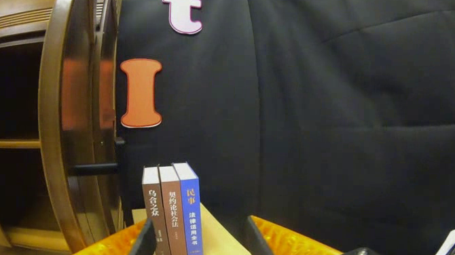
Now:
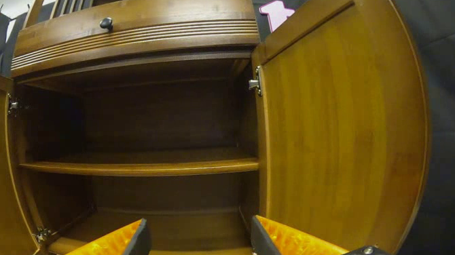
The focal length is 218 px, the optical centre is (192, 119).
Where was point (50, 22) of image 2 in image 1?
out of view
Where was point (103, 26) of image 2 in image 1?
out of view
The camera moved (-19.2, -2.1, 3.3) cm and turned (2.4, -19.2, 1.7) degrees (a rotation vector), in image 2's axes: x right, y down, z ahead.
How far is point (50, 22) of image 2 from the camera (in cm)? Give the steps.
In image 1: out of view, so can't triangulate
Estimated depth ≈ 40.3 cm
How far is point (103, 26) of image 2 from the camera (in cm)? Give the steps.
In image 1: out of view, so can't triangulate
Estimated depth ≈ 37.5 cm
